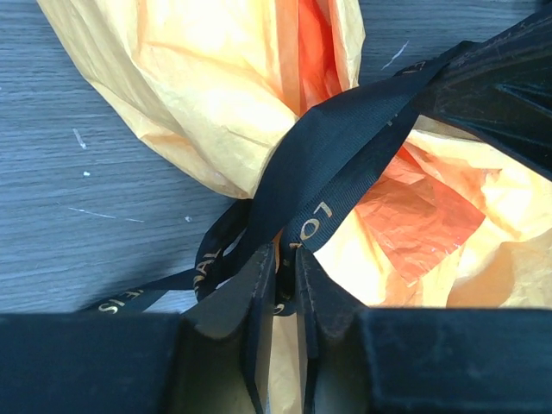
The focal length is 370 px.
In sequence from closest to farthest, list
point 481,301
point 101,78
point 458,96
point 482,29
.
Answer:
point 458,96
point 101,78
point 481,301
point 482,29

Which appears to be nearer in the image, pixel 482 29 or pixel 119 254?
pixel 119 254

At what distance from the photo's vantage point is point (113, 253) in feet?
0.669

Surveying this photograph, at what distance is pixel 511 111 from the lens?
5.00 inches

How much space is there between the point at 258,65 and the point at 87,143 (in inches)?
3.97

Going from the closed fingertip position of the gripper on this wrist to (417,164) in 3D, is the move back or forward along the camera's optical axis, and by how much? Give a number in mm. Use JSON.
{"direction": "forward", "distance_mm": 29}

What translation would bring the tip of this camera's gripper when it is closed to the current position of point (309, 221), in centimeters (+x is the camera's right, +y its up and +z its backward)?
(1.0, 1.3, 0.7)

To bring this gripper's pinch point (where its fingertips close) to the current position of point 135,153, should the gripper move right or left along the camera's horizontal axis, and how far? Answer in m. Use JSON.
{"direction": "left", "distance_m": 0.077}

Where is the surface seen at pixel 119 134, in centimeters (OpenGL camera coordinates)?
(-8.2, 3.8, -19.7)

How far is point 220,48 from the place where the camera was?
0.484 feet

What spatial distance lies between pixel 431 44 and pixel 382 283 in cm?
16.1

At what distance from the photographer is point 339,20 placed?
152mm

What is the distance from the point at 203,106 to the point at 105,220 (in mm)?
101

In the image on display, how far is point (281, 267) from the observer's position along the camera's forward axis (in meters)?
0.143

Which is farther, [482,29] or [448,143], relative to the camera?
[482,29]

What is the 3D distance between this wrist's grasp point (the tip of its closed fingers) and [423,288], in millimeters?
77

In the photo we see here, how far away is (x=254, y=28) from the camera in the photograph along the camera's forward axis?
0.155m

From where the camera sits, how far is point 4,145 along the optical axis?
18.5cm

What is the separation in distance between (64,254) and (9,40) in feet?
0.351

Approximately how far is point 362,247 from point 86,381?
0.143 meters

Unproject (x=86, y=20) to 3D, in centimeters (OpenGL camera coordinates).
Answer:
(-6.9, 6.8, -13.8)

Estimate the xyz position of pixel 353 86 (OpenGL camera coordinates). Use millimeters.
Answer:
(35, 54, -166)

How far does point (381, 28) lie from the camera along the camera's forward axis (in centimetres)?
22.3

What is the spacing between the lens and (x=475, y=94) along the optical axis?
0.131 metres

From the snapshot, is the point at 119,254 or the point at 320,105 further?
the point at 119,254

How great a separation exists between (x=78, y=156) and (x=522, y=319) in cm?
20.6

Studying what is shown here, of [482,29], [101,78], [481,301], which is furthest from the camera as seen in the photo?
[482,29]
